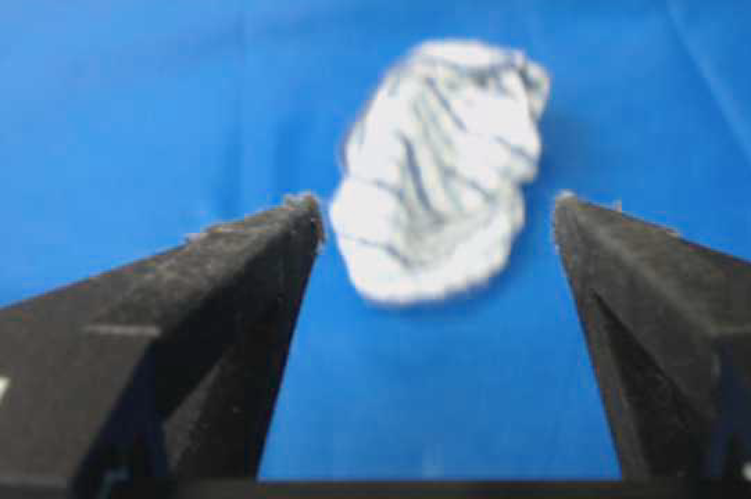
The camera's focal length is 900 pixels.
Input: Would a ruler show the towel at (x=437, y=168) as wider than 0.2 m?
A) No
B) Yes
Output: A
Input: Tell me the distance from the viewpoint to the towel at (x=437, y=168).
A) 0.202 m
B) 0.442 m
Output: B
